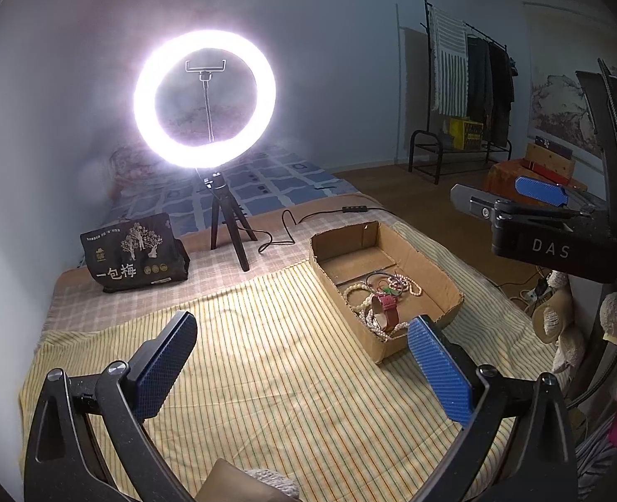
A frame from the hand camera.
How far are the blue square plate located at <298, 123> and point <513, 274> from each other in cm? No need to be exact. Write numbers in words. can't see any blue square plate
